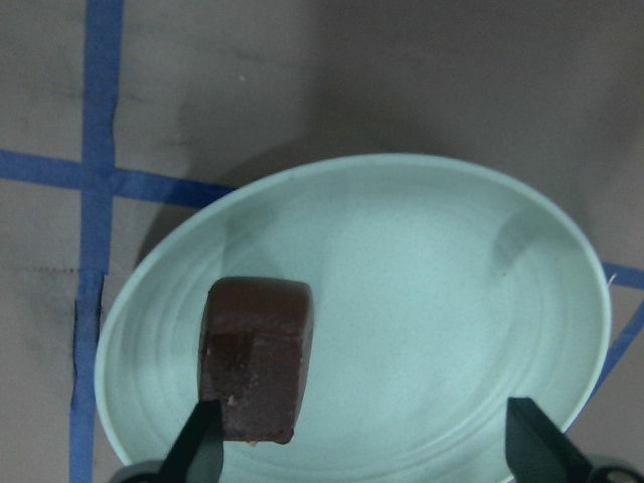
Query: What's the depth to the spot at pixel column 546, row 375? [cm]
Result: 21.0
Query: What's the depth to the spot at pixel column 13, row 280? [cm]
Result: 16.8
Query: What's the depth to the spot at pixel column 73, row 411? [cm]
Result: 20.2
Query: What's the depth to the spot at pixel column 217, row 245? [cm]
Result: 16.2
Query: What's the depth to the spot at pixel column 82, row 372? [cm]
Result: 19.2
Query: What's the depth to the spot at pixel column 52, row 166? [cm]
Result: 15.1
